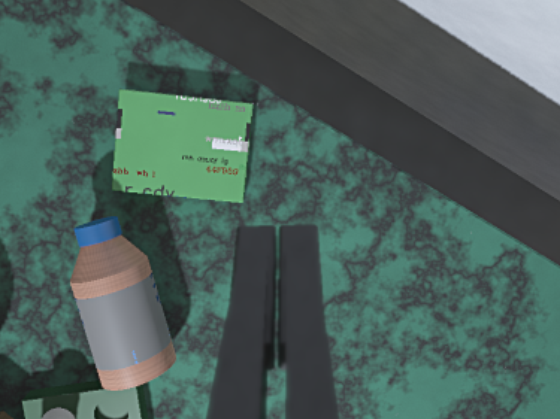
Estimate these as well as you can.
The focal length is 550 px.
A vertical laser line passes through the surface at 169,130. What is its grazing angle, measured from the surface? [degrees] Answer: 90
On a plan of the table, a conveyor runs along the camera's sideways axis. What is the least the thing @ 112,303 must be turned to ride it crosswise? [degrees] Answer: 10
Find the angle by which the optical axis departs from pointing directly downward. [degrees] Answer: 10
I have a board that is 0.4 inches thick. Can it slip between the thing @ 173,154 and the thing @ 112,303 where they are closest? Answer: yes
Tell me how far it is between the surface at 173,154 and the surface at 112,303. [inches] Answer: 4.4
